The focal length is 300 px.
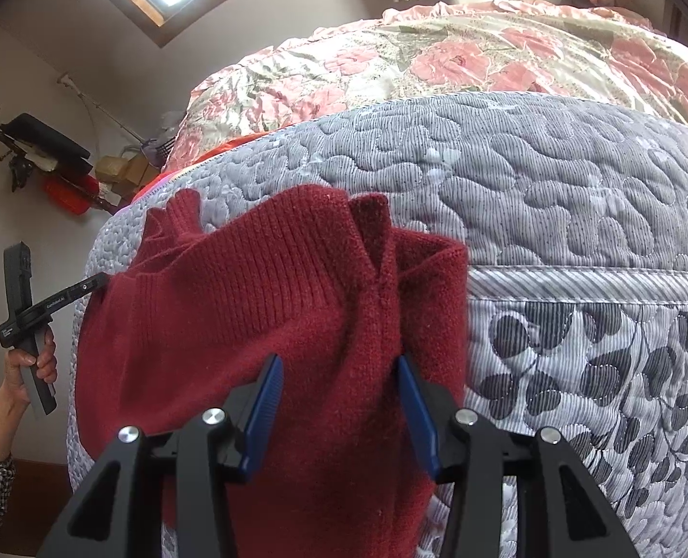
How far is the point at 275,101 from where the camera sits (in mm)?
721

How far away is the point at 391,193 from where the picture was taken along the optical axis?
15.3 cm

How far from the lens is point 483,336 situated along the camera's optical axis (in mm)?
121

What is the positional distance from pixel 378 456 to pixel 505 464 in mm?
61

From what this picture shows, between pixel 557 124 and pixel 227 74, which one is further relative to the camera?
pixel 227 74

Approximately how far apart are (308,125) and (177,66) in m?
1.979

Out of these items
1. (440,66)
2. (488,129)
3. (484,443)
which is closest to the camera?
(484,443)

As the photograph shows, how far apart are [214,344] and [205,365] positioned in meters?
0.017

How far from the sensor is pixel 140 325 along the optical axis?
19.3 centimetres

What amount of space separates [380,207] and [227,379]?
122 mm

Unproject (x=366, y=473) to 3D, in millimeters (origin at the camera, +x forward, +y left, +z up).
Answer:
(106, -10, -83)

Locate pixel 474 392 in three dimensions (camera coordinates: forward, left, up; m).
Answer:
(0.119, -0.060, -0.052)

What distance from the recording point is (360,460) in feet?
0.358

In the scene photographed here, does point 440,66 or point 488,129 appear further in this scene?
point 440,66

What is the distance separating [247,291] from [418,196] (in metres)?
0.103

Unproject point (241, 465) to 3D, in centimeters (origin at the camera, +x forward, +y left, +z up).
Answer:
(6.0, 2.6, -4.6)

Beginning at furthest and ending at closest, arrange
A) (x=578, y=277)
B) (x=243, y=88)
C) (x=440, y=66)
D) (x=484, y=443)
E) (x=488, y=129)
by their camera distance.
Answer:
(x=243, y=88), (x=440, y=66), (x=488, y=129), (x=578, y=277), (x=484, y=443)

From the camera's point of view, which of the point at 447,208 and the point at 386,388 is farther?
the point at 447,208

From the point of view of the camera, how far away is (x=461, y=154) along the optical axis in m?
0.137

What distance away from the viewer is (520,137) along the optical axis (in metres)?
0.124

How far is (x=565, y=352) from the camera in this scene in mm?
98

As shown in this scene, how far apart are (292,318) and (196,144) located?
0.944 metres

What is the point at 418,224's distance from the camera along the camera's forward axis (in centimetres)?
14.4
